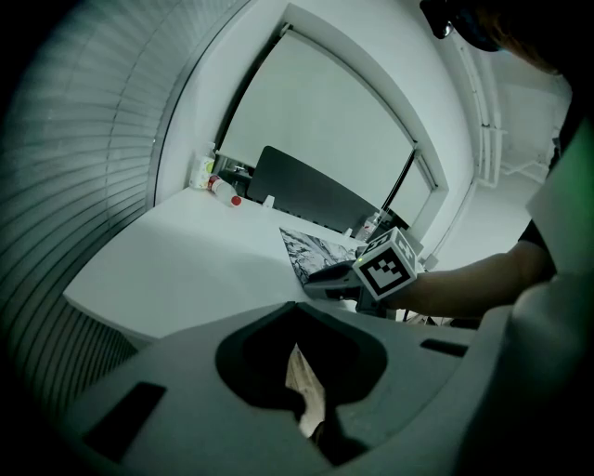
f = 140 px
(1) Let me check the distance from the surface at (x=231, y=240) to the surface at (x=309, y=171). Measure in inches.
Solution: Around 18.4 inches.
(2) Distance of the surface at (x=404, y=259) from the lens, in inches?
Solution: Somewhere near 6.0 inches.
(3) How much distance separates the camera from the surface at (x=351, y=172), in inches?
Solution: Roughly 33.6 inches.
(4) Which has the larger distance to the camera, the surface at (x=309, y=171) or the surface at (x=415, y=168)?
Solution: The surface at (x=415, y=168) is further.
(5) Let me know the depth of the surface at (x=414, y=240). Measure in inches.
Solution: I'd say 46.5 inches.
